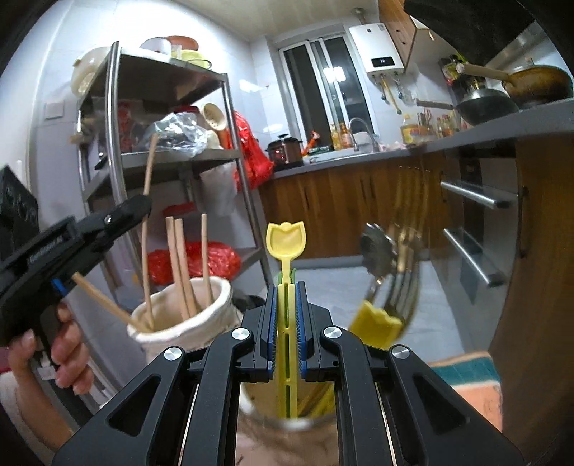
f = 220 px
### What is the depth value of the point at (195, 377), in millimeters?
64 mm.

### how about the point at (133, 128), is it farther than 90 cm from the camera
Nope.

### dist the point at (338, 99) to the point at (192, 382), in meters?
2.310 m.

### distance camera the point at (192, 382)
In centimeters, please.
6.3 cm.

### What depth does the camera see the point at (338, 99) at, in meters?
1.823 m.

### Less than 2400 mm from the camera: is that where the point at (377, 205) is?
Yep.

